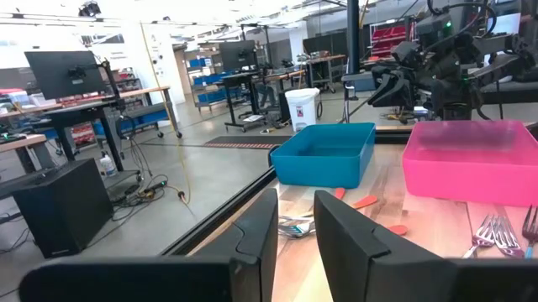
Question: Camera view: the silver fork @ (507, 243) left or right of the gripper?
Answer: right

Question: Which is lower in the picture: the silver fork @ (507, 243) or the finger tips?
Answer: the silver fork @ (507, 243)

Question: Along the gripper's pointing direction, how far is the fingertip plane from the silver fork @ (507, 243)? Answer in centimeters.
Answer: 17.4 cm

